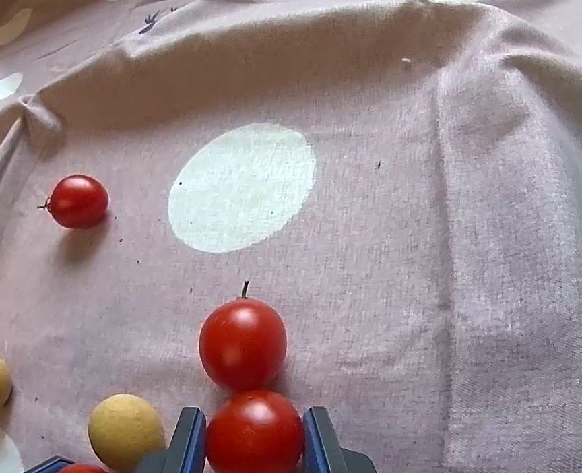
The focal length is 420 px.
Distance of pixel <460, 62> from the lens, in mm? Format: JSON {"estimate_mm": 160}
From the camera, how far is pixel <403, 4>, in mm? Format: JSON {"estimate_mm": 176}
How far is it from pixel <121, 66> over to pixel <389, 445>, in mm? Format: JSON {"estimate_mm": 232}
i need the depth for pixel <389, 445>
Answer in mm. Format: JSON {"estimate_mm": 107}
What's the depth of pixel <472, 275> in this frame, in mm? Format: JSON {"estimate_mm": 115}
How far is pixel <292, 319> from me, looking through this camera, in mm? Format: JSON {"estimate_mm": 142}
